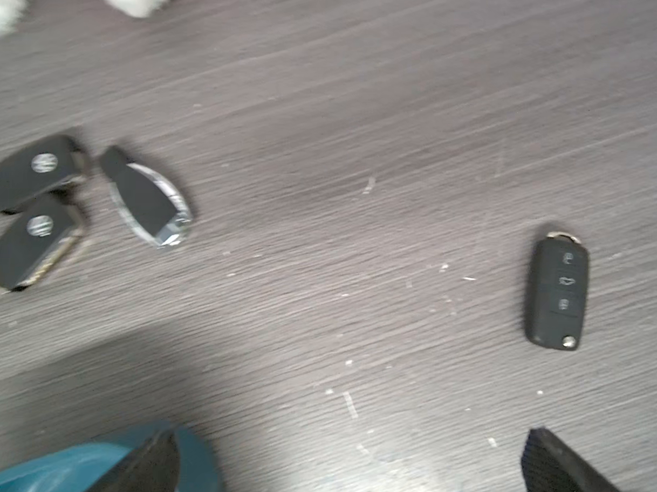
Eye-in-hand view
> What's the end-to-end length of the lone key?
About 7.0 cm.
